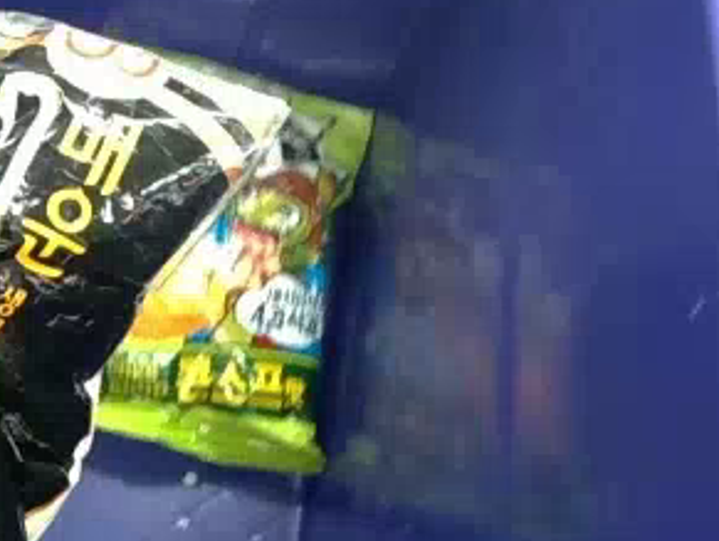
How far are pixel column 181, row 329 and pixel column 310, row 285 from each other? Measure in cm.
5.7 cm
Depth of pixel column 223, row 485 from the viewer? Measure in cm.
40.9 cm
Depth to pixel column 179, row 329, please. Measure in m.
0.377 m
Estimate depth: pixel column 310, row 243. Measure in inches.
15.9 in
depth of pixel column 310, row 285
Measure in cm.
40.1 cm
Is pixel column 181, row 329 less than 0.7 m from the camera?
Yes
